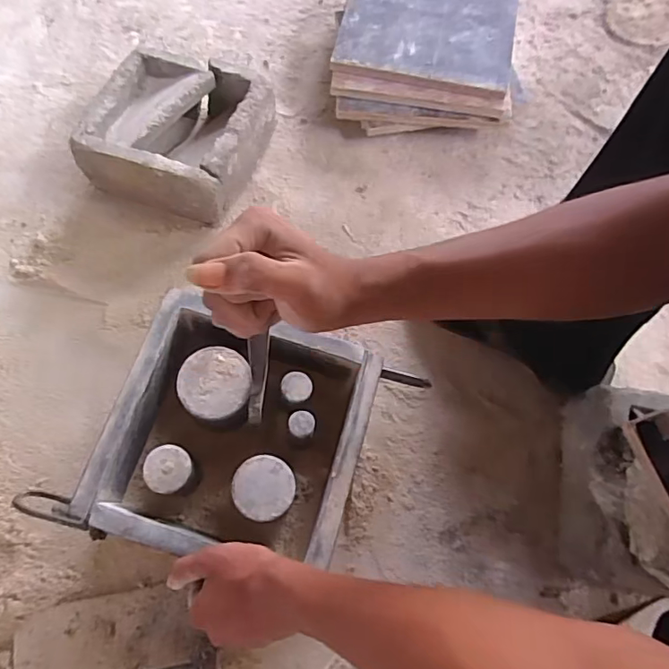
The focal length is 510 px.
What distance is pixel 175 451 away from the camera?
474mm

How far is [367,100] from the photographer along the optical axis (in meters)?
0.73

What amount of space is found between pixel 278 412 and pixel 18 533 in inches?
12.37

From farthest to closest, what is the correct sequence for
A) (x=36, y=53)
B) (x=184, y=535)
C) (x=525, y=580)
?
(x=36, y=53), (x=525, y=580), (x=184, y=535)

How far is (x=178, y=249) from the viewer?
26.67 inches

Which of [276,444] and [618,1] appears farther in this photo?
[618,1]

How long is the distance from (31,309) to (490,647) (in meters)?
0.63

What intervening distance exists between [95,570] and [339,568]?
26.6cm

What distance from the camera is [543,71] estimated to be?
85.3 cm

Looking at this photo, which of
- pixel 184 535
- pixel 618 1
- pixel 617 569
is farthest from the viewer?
pixel 618 1

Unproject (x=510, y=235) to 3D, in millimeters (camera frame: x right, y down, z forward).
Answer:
(115, -66, 346)

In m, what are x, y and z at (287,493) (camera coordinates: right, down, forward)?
(-0.045, 0.147, 0.471)

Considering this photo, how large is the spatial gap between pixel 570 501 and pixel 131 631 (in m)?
0.50

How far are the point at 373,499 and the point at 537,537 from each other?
19.2cm

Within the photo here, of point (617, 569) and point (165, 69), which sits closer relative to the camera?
point (617, 569)

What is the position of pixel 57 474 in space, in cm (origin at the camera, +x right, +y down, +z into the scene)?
(-31.7, 15.9, 56.4)

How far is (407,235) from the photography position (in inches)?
28.98

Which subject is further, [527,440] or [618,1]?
[618,1]

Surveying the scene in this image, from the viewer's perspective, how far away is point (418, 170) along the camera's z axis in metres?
0.77

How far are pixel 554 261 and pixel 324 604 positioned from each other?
0.27m

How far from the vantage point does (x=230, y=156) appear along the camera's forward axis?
0.65 meters

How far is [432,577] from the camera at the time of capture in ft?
1.88

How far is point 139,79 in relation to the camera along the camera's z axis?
0.69 meters
